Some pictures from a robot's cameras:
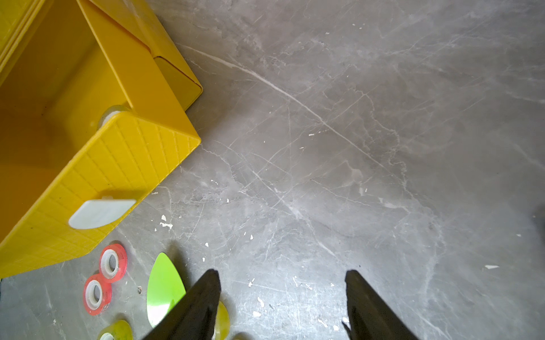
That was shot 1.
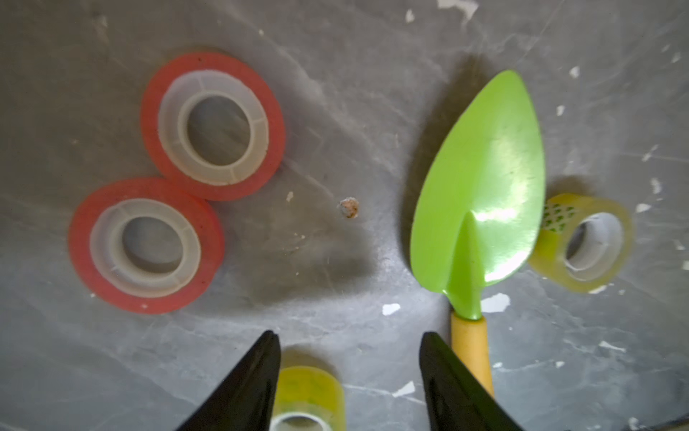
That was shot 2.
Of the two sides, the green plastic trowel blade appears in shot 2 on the right.
